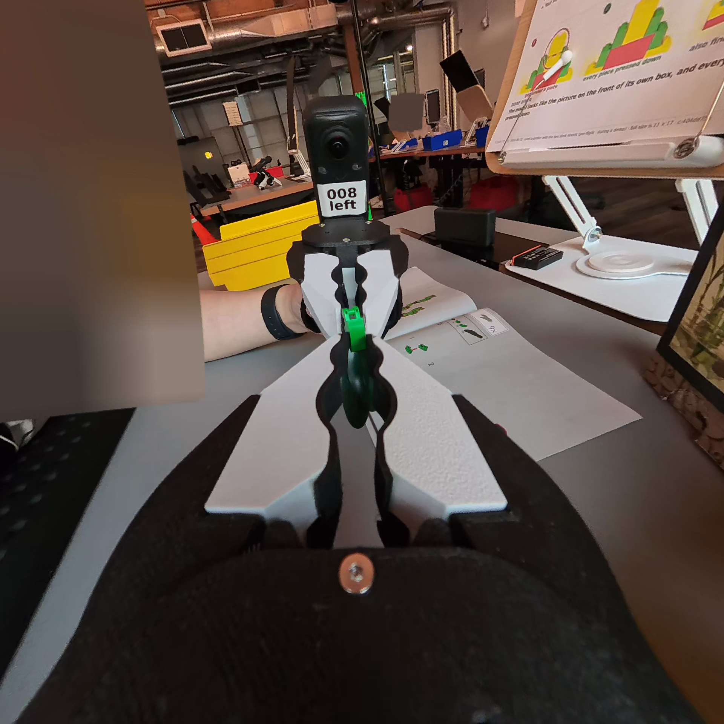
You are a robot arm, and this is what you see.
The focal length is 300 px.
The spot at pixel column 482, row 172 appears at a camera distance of 341.9 cm.
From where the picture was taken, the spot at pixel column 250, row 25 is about 487.6 cm away.
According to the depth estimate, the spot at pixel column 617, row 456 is 18.8 cm from the camera.
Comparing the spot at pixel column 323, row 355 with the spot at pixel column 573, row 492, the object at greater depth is the spot at pixel column 573, row 492.
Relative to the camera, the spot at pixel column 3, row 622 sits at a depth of 17.2 cm.
